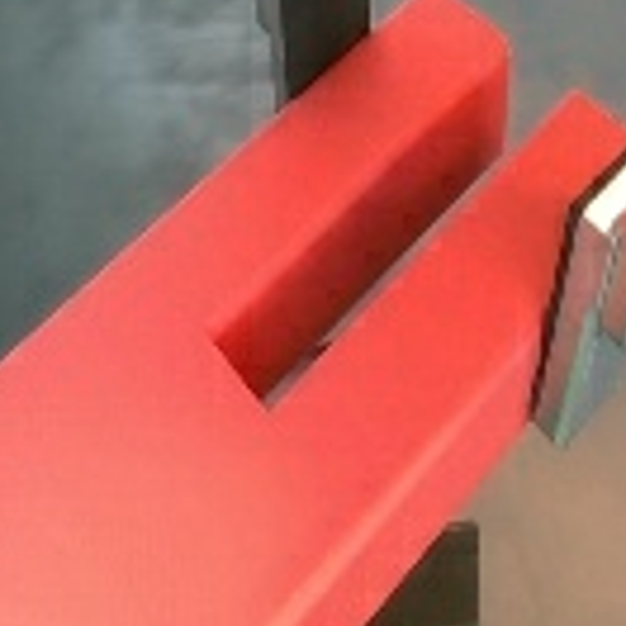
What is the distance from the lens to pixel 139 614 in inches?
4.06

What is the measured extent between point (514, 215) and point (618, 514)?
32.8 cm

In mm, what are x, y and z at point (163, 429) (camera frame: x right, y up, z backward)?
(-23, -14, -118)

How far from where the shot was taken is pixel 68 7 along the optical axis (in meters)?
0.44

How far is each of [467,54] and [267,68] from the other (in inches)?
12.27

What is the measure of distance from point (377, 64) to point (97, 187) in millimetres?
319

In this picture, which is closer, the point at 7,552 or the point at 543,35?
the point at 7,552

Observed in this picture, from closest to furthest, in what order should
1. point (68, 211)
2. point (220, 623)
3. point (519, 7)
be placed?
point (220, 623) < point (68, 211) < point (519, 7)

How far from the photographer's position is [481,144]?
0.16 metres

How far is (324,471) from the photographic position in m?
0.11

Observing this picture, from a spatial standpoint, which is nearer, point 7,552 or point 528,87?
point 7,552

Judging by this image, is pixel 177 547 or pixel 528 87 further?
pixel 528 87

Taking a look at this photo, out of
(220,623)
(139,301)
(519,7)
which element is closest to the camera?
(220,623)

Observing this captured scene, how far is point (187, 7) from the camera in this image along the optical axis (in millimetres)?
449

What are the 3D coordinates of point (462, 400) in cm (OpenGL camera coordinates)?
(2.4, -1.0, -11.6)

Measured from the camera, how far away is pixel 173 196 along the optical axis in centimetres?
44.9

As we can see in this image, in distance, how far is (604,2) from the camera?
479mm

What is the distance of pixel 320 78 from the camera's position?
6.33 inches

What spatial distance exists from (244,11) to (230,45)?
17 millimetres

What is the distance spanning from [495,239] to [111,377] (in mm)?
67

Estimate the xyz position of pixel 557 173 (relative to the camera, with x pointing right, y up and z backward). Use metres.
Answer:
(0.045, 0.019, -0.136)

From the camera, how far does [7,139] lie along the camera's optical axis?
17.24 inches

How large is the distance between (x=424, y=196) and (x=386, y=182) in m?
0.01
